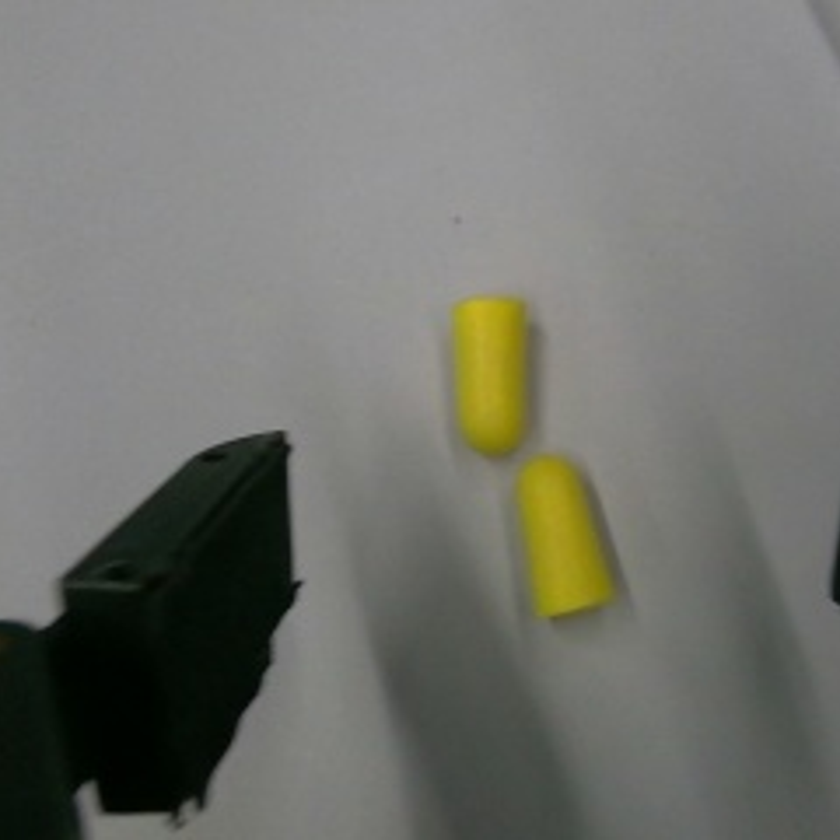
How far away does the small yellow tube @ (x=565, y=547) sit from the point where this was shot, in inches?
I'd estimate 4.4 inches.
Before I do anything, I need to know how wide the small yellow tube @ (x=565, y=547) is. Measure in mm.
That'd be about 11 millimetres.
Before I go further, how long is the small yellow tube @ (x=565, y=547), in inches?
Probably 0.9 inches.
